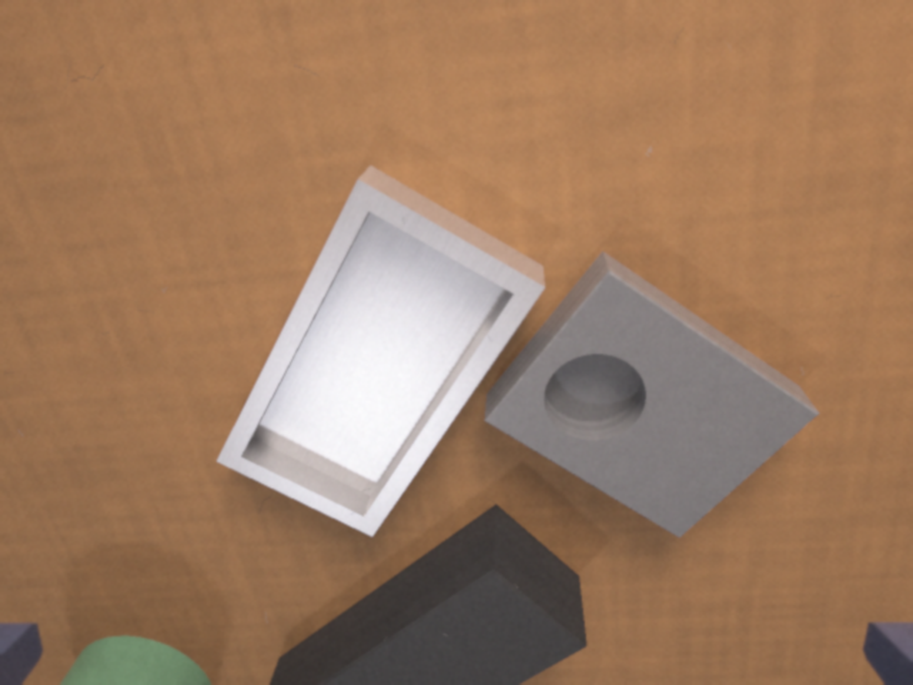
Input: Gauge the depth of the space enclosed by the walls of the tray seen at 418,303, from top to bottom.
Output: Roughly 0.8 cm.
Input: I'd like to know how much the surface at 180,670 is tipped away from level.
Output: Roughly 90 degrees.
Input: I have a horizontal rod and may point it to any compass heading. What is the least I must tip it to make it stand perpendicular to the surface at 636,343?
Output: Roughly 90 degrees.
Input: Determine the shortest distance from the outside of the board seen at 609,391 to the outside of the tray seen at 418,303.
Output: Roughly 0.7 cm.
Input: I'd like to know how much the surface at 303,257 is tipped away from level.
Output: Roughly 0 degrees.
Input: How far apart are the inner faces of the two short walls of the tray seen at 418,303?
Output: Roughly 7.4 cm.
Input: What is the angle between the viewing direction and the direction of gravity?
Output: Roughly 27 degrees.
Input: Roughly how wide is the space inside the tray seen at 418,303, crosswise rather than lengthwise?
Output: Roughly 3.5 cm.
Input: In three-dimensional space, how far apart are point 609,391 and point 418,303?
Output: Roughly 5.1 cm.
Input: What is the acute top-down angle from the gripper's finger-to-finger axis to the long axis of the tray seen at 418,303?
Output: Roughly 60 degrees.
